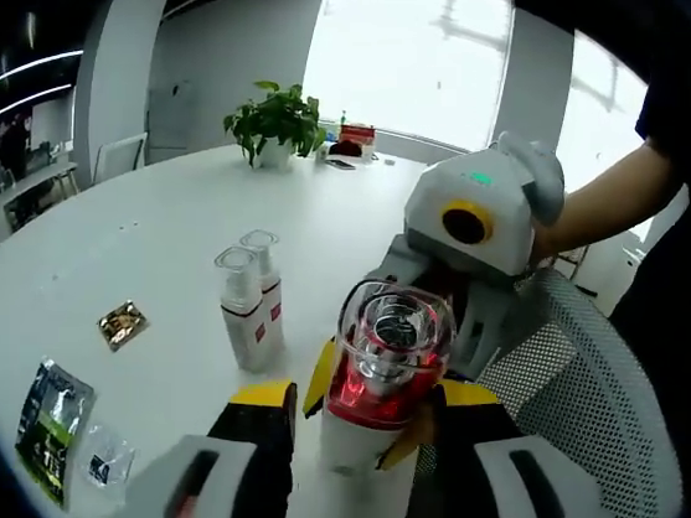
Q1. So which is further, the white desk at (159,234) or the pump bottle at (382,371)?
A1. white desk

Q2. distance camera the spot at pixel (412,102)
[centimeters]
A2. 199

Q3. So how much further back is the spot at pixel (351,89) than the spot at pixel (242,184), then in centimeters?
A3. 134

